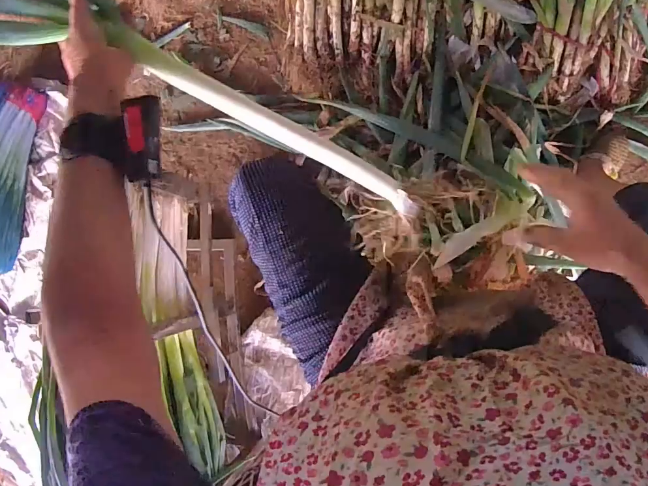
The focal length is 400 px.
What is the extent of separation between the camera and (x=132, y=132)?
292mm

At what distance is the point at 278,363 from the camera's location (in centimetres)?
92.4

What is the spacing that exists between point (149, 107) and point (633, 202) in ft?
2.193

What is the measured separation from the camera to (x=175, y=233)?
2.482 feet

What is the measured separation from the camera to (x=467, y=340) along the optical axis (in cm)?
30.2

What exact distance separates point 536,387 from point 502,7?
80.4 cm

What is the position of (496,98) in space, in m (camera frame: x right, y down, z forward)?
(0.351, -0.300, 0.739)

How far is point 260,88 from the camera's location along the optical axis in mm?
957

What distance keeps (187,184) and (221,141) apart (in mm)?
245

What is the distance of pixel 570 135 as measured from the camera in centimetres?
74.2

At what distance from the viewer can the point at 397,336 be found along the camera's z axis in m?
0.348

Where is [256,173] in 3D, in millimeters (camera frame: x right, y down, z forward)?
(-83, -82, 479)

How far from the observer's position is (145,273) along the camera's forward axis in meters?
0.652

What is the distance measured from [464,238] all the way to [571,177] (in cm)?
35.7

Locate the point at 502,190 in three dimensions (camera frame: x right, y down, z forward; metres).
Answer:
(0.324, -0.094, 0.676)

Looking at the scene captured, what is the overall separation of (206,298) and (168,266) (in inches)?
3.89

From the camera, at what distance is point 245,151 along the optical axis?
974mm
